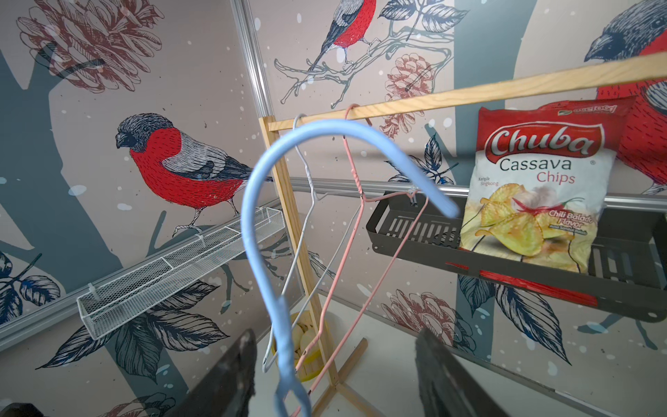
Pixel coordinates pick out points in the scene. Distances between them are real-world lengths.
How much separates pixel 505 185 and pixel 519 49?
0.209m

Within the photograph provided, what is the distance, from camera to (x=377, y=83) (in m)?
0.536

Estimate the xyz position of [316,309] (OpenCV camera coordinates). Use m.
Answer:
(-0.037, 0.204, 0.496)

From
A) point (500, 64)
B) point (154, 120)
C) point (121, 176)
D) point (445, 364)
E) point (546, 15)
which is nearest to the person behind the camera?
point (445, 364)

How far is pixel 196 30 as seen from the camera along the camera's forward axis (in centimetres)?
58.2

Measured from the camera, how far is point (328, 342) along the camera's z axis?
0.538 meters

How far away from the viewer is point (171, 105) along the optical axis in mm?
561

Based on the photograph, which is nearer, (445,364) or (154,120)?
(445,364)

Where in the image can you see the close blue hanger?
(325,127)

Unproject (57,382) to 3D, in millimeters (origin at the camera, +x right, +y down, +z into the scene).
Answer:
(-542, 321, 457)

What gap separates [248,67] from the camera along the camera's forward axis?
689 millimetres

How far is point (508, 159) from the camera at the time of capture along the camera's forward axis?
374mm

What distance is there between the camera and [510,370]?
1.870ft

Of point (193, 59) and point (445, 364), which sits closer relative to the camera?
point (445, 364)

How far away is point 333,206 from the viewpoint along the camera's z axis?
757mm

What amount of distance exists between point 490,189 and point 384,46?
13.67 inches

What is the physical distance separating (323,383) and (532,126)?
67.3 cm

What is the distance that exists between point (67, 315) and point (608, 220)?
36.10 inches
